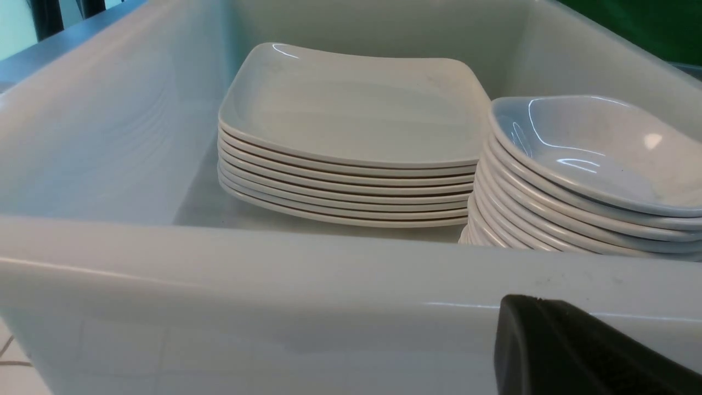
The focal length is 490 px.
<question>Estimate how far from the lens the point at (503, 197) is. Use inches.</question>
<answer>Around 10.1 inches.</answer>
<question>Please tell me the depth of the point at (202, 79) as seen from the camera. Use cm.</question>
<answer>Around 45.8 centimeters.</answer>
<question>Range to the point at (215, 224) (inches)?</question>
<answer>Around 15.2 inches.</answer>
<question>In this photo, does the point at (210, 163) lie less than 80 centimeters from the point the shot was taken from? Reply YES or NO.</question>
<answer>YES.</answer>
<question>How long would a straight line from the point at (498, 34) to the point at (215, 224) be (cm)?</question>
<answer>Around 39.7 centimeters.</answer>
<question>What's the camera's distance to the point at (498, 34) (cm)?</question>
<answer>Around 57.7 centimeters.</answer>
